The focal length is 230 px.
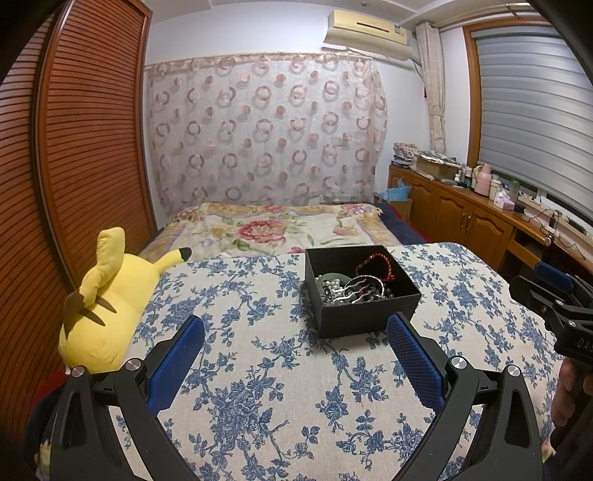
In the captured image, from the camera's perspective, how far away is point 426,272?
0.379 m

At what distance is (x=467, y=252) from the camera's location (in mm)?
441

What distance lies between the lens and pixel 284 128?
1.853 m

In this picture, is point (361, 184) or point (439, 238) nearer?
point (439, 238)

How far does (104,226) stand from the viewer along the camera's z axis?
2.256 ft

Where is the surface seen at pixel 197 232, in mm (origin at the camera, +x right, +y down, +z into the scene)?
(-515, -104, 1108)

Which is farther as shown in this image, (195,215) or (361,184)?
(361,184)

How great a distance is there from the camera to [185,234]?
1061mm

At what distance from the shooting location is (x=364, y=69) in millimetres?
1612

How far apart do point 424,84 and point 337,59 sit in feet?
3.358

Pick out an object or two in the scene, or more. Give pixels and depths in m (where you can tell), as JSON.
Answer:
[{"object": "jewelry", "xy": [350, 287], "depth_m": 0.311}, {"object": "desk", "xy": [259, 370], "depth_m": 0.224}, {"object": "red cord bracelet", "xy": [372, 264]}]

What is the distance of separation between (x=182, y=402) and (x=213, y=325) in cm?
11.6

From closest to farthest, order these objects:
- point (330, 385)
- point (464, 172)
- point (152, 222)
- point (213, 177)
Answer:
point (330, 385) < point (152, 222) < point (464, 172) < point (213, 177)

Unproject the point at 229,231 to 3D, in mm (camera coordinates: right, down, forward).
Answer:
(-355, -108, 1176)

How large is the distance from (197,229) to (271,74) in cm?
157.0

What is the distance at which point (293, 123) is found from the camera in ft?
6.052

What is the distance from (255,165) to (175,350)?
6.898 feet

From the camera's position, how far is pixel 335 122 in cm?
187.1
